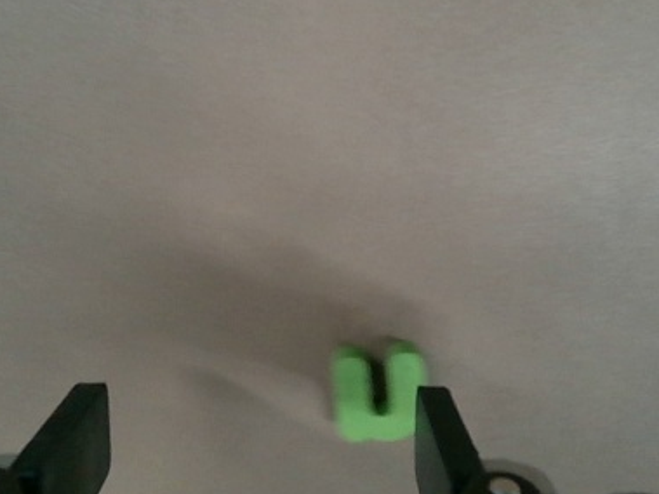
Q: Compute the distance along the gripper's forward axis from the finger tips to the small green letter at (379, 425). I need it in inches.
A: 0.5 inches
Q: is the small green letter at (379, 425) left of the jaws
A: No
